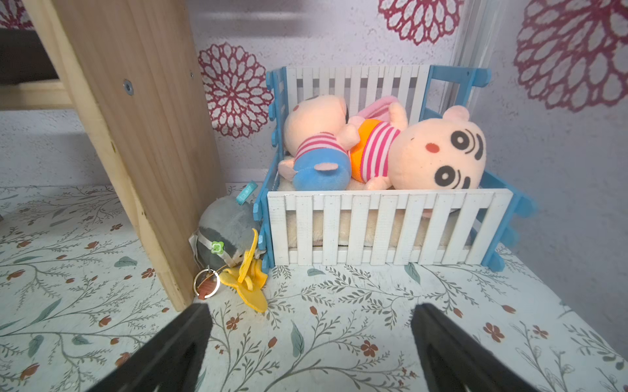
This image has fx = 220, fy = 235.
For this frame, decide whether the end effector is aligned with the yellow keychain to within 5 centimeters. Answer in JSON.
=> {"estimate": false}
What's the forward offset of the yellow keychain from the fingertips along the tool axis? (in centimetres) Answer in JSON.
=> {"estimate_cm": 10.8}
